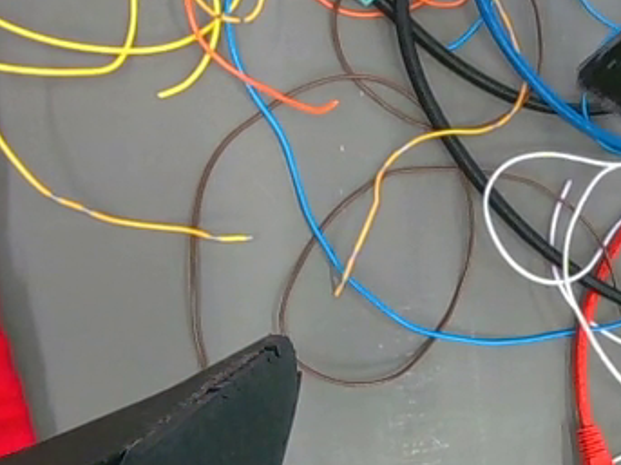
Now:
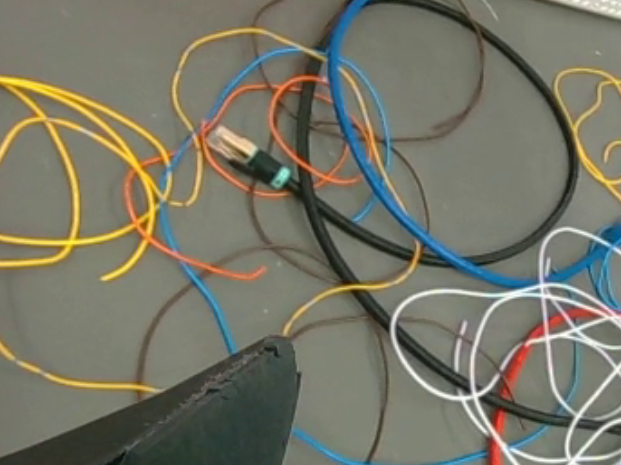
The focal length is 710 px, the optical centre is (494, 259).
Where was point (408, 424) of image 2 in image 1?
[489, 292]
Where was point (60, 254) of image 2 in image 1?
[113, 64]
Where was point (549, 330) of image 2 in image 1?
out of view
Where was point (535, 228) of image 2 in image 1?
out of view
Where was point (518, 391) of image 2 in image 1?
[620, 270]
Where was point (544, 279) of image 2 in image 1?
out of view
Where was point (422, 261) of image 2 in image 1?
[528, 104]
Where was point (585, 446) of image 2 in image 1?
out of view
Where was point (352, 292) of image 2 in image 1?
[441, 139]
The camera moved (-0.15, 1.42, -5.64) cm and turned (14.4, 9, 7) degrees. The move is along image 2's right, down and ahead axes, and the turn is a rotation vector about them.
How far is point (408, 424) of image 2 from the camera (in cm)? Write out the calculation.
Same point in image 1: (489, 292)
Lens distortion: small
With the camera's turn undone = (489, 292) rotated by (-14.4, -9, -7) degrees = (389, 486)
Shift in y = 486 - 424 = 62 px
Pixels from centre = 486 - 259 = 227 px
Depth = (focal length * move down - pixels from centre * move ahead) / shift = (710 * 1.42 - 227 * (-5.64)) / 62 = (1008.2 - (-1280.28)) / 62 = 2288.48 / 62 = 36.9 cm
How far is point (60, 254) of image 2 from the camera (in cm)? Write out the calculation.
Same point in image 1: (113, 64)
Lens distortion: small
With the camera's turn undone = (113, 64) rotated by (-14.4, -9, -7) degrees = (-43, 294)
Shift in x = -43 - 60 = -103 px
Pixels from centre = -43 - 494 = -537 px
Depth = (focal length * move right - pixels from centre * move ahead) / shift = (710 * (-0.15) - (-537) * (-5.64)) / (-103) = (-106.5 - 3028.68) / (-103) = -3135.18 / (-103) = 30.4 cm
